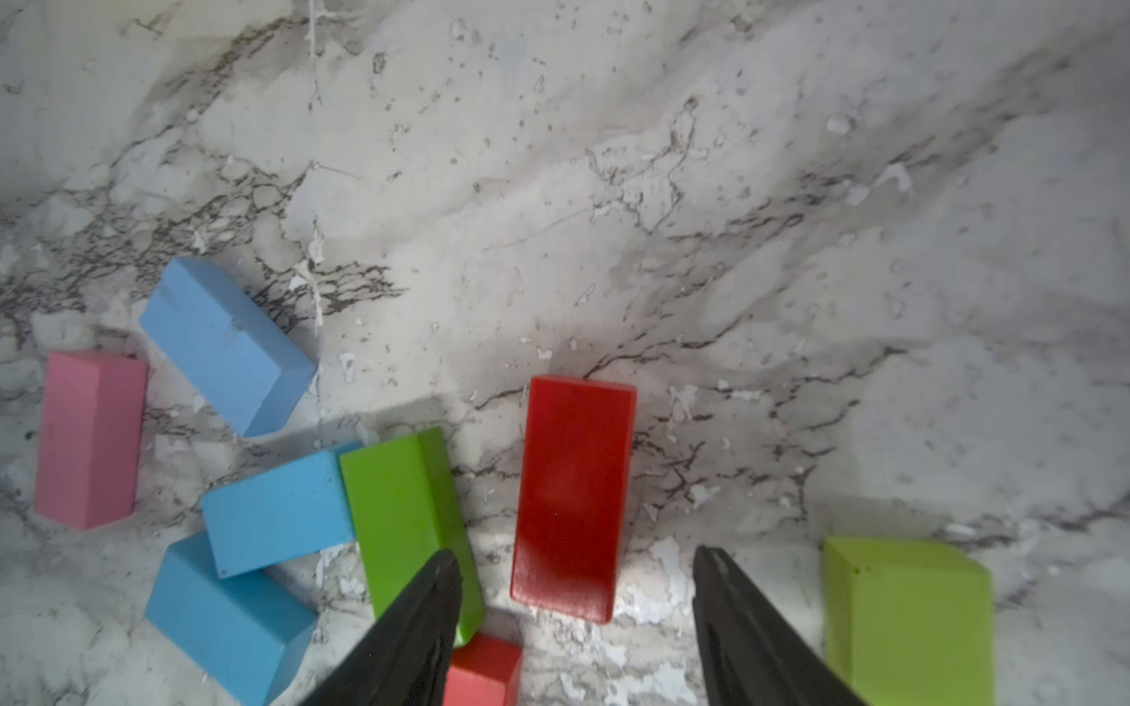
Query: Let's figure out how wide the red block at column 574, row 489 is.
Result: Around 3.0 centimetres.
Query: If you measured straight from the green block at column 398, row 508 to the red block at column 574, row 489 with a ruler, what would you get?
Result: Around 5.5 centimetres.
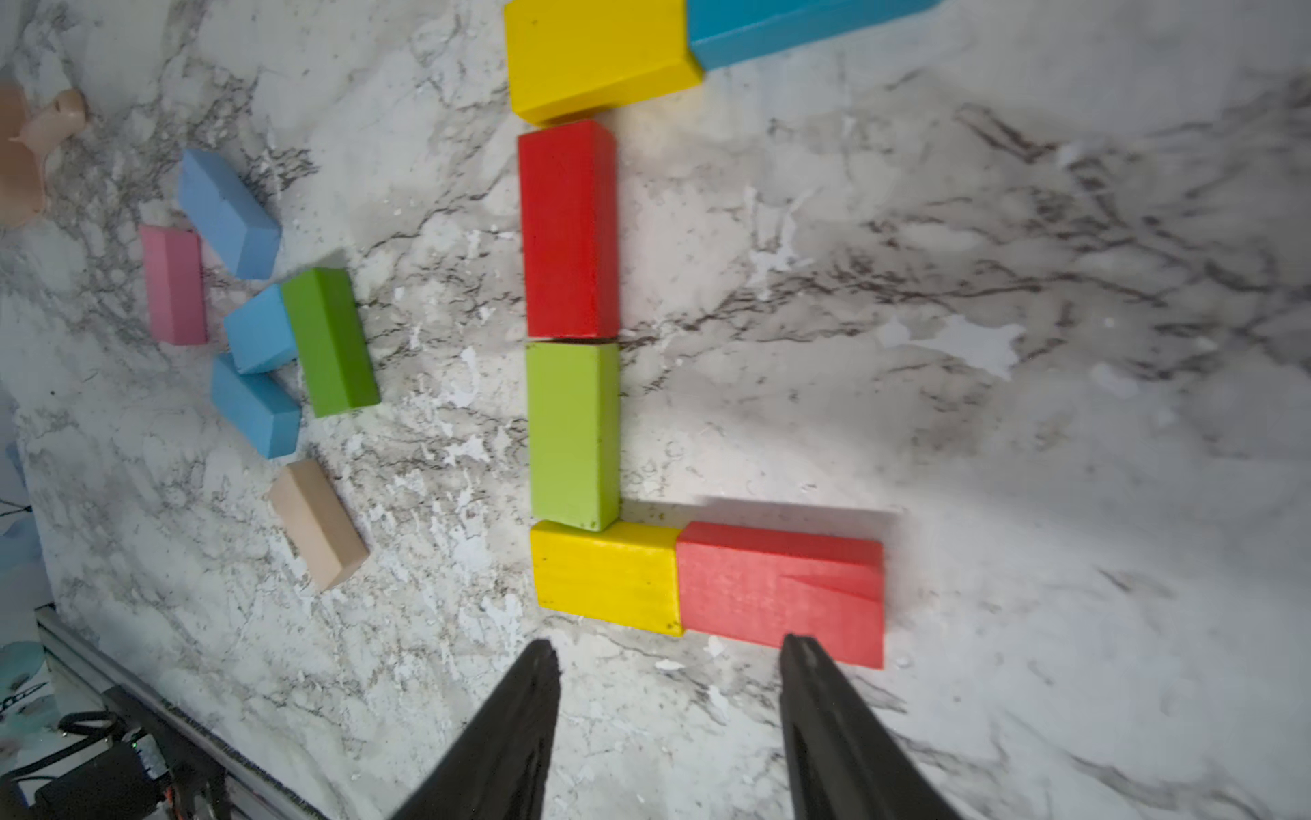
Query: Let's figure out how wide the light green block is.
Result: Around 3.3 centimetres.
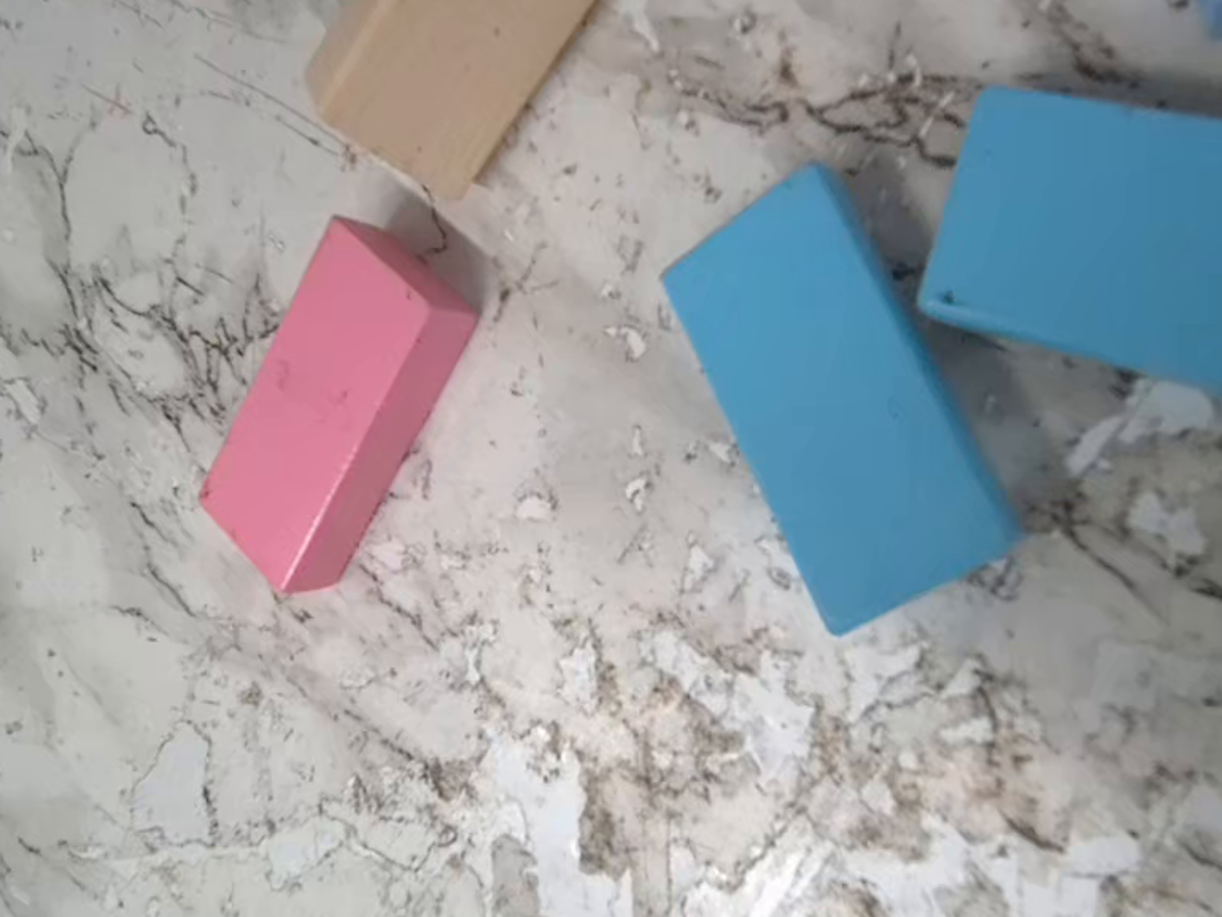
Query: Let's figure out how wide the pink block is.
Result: Around 3.2 centimetres.
